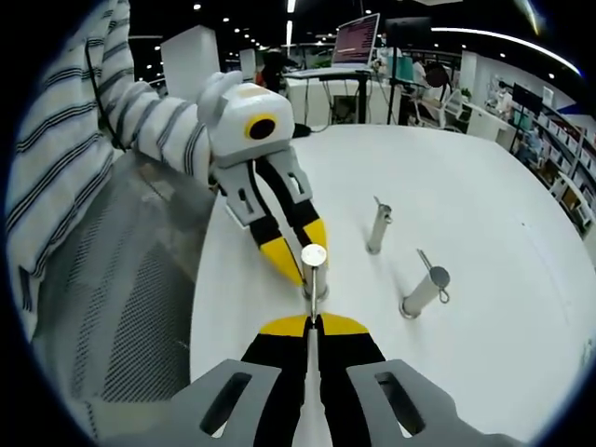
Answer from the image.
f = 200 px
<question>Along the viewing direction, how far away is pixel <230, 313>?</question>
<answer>177 mm</answer>
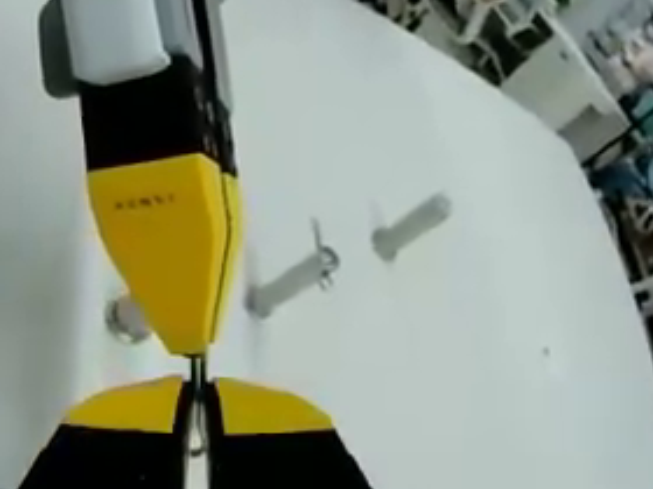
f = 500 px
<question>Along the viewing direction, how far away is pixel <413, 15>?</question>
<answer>2276 mm</answer>
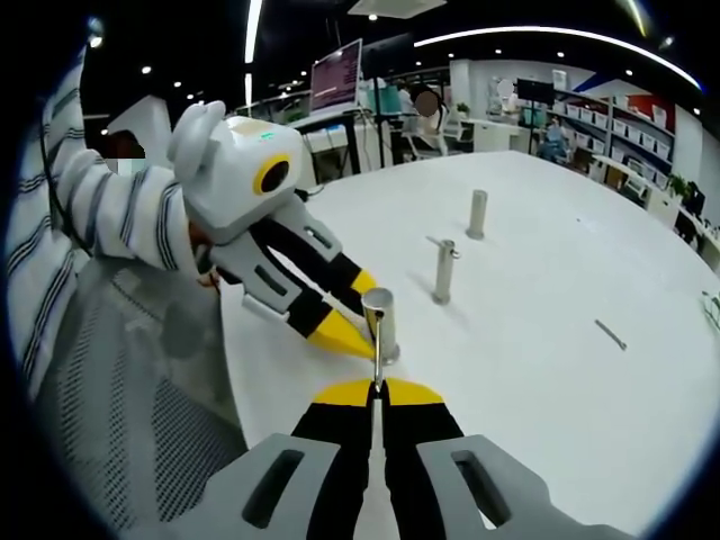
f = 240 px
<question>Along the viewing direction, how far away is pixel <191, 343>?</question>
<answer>180 mm</answer>
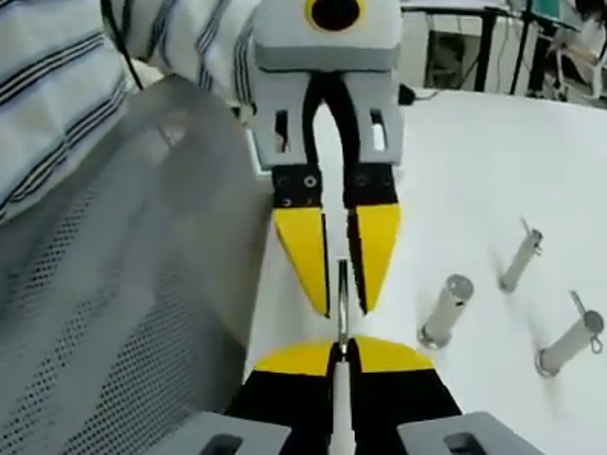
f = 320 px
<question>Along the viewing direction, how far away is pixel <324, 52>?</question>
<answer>145 mm</answer>
